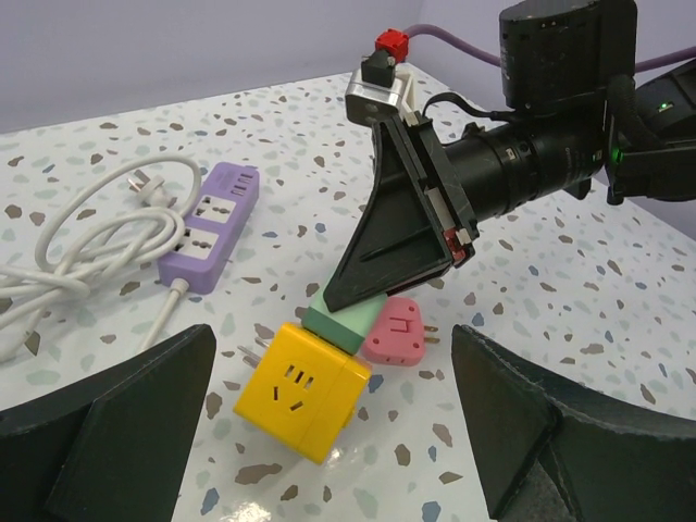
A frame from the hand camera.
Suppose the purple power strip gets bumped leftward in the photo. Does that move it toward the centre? No.
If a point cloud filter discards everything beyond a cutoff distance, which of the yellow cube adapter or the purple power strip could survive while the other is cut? The yellow cube adapter.
